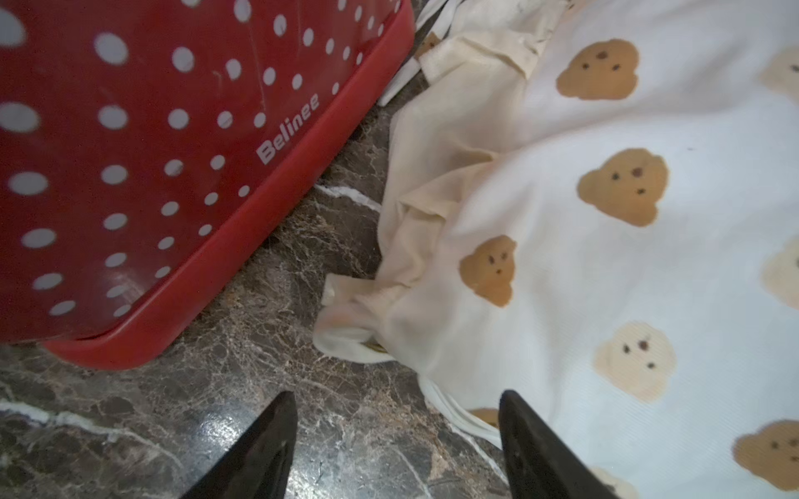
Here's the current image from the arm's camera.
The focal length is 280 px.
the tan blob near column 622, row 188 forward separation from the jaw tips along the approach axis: 62 millimetres
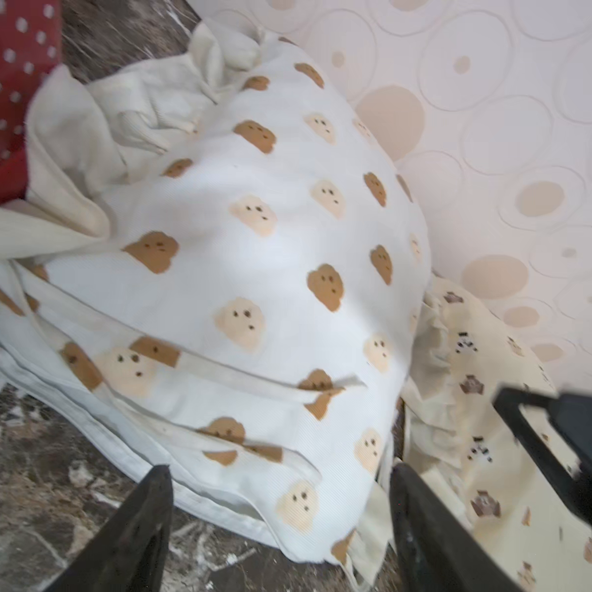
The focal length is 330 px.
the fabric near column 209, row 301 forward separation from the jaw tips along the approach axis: 148 millimetres
